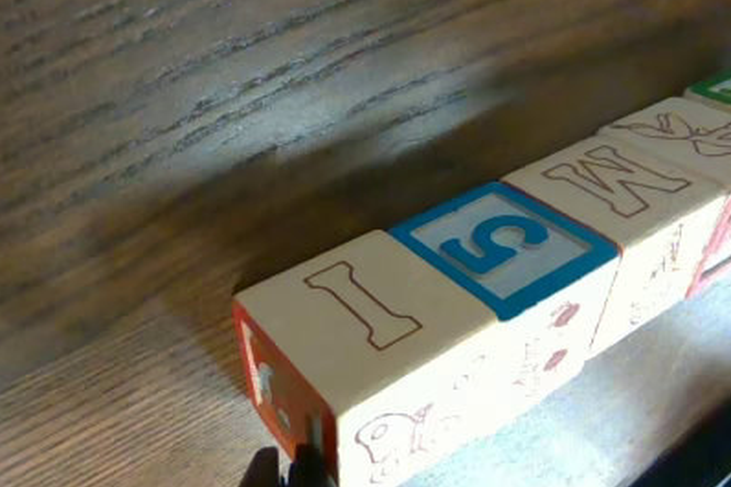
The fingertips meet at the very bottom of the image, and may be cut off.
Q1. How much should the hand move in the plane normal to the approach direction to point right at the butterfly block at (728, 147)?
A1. It's 9.2 centimeters right and 4.0 centimeters up in the gripper's frame.

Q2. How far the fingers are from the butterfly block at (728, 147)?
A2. That's about 11.2 centimeters.

